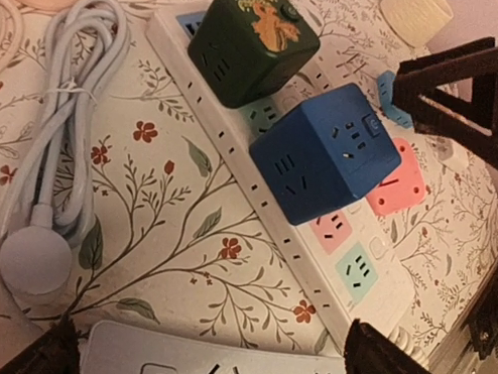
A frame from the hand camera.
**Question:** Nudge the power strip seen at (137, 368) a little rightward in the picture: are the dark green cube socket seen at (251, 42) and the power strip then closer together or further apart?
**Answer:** closer together

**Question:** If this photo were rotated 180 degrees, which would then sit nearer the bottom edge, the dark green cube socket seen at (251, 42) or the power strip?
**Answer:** the dark green cube socket

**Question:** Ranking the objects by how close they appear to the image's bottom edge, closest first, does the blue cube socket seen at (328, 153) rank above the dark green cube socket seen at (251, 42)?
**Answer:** yes

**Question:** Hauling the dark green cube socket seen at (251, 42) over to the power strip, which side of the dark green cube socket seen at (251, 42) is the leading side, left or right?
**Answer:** left

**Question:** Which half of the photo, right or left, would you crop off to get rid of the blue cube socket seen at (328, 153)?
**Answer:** right

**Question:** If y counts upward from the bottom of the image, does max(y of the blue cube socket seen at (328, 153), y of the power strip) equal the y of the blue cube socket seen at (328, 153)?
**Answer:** yes

